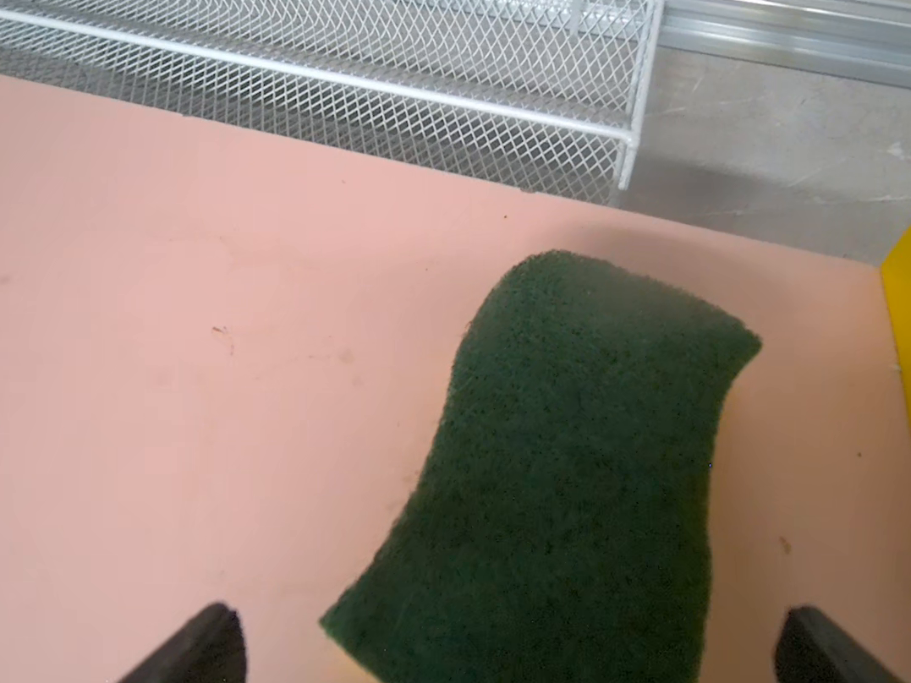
Distance from the claw tips to the wavy dark-green-on-yellow sponge at (525, 609) is estimated at 16 millimeters.
